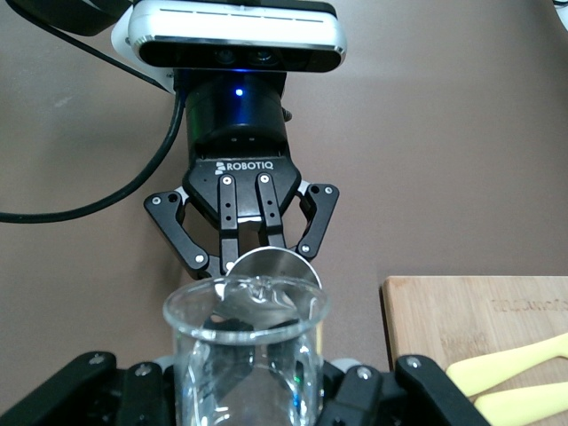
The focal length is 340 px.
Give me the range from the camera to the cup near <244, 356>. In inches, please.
It's 4.2 in away.

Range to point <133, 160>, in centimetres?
Roughly 37.2 cm from the viewpoint.

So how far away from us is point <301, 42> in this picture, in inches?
Somewhere near 6.0 in.

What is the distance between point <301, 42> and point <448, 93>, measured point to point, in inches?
About 14.2 in, straight-line.

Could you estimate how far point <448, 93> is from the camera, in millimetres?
Around 440 mm.

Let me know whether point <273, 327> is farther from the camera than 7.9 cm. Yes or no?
yes

